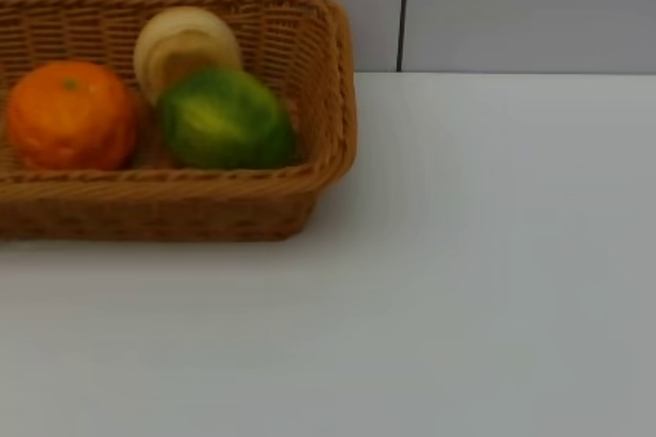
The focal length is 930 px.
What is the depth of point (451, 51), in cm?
64.3
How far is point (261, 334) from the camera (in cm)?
49.7
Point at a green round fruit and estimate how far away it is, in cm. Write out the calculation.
Position in the image: (223, 122)
Edges: (159, 118), (289, 118)
Apparent span = 289 - 159 = 130 px
Physical span ≈ 7.3 cm
Depth = focal length × physical span / apparent span = 930 × 7.3 / 130 = 52.2 cm
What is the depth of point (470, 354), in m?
0.489
